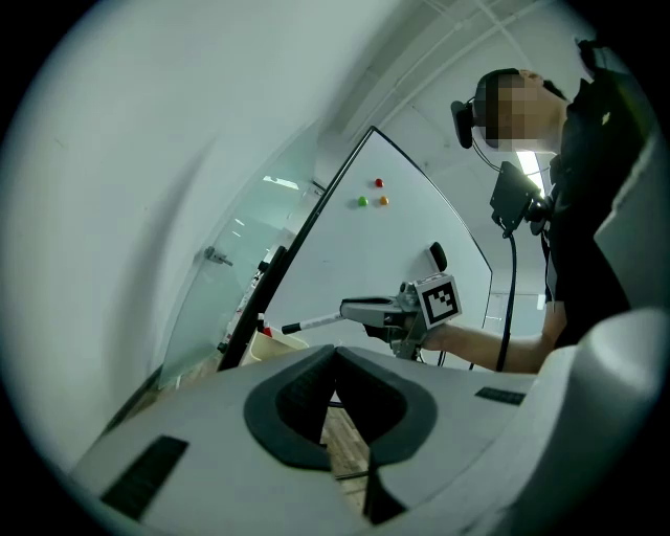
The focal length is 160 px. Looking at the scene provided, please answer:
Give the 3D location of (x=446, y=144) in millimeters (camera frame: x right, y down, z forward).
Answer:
(1537, -1688, 1582)

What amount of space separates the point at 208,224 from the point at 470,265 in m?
1.318

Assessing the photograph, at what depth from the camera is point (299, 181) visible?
1558 mm

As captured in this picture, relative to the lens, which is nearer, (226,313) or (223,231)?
(223,231)

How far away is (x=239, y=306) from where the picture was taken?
1.411 meters

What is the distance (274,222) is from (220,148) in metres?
1.052

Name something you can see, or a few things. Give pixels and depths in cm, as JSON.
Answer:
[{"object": "marker", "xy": [311, 322], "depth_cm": 27.0}, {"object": "tray", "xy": [275, 334], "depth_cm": 30.9}, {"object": "dark eraser", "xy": [437, 255], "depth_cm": 49.5}]

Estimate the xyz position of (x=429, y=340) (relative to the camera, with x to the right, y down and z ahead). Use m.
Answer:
(0.153, 0.119, 0.219)

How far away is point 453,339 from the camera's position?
0.210m

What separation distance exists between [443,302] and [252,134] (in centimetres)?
90.4

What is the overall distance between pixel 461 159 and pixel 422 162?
59.7 cm

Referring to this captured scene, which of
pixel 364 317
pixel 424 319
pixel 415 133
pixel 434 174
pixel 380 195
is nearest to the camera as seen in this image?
pixel 424 319

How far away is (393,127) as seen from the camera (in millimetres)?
1743

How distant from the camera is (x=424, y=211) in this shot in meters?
0.522

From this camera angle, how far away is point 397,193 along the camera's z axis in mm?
471

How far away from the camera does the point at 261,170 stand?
2.728 feet

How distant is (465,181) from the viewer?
1.908m
